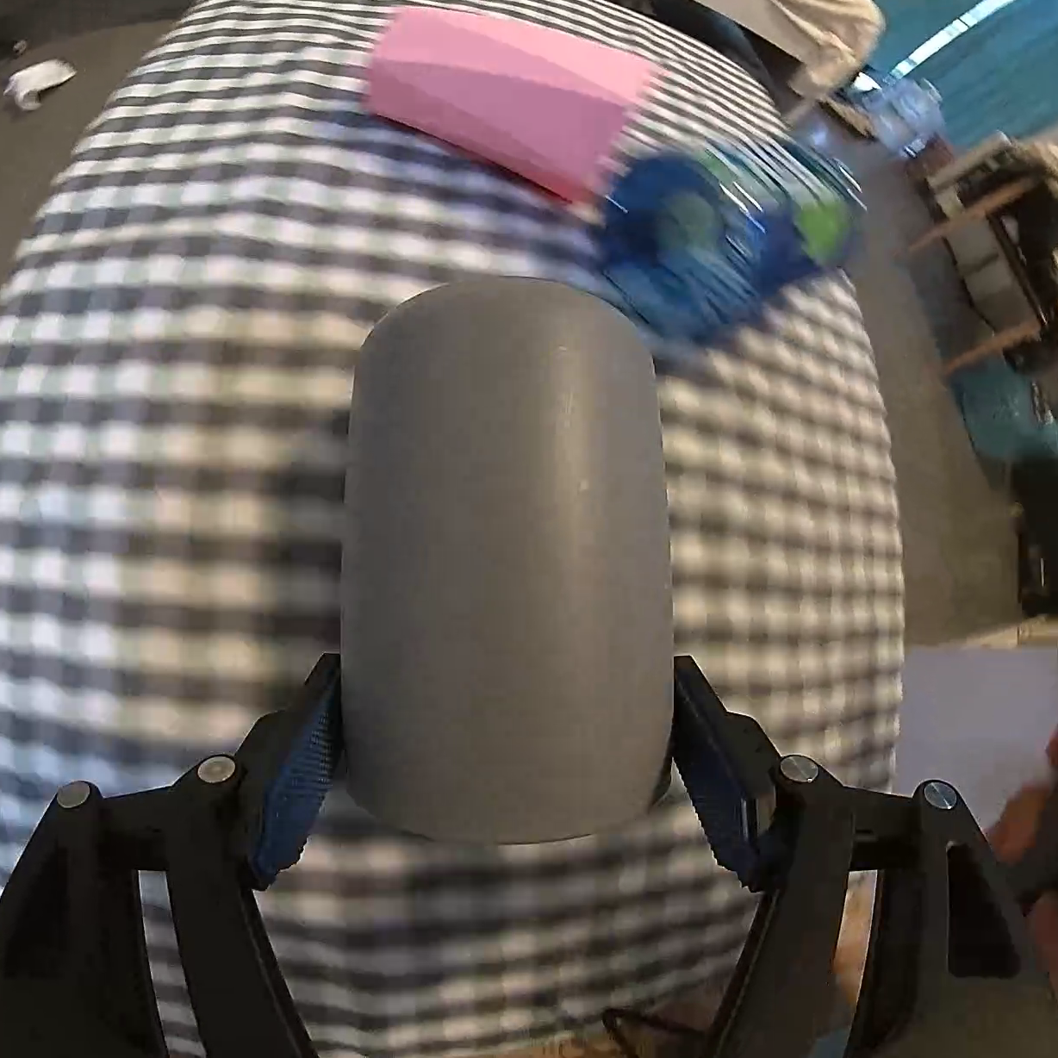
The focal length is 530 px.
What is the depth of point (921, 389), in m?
1.143
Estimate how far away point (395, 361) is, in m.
0.099
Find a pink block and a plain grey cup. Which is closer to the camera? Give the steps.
Pink block: pixel (532, 99), depth ≈ 13.4 cm
Plain grey cup: pixel (508, 613), depth ≈ 8.4 cm
Compare the depths: 8.4 < 13.4
Closer: plain grey cup
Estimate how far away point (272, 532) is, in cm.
13.2
